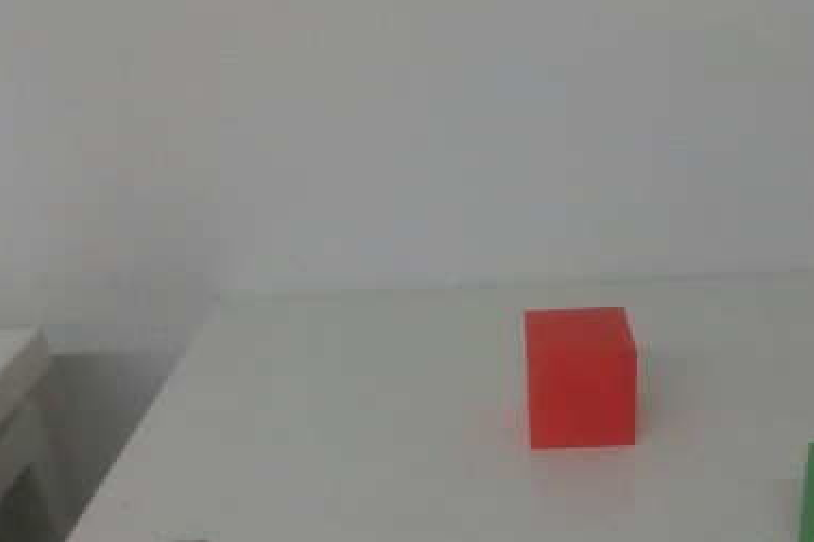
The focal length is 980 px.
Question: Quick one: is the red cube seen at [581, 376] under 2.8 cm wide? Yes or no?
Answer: no

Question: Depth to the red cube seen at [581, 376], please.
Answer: 46.1 cm

